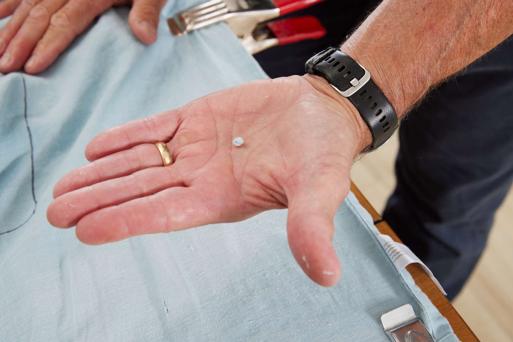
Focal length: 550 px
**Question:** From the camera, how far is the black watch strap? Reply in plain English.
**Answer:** The camera is 31 cm from the black watch strap.

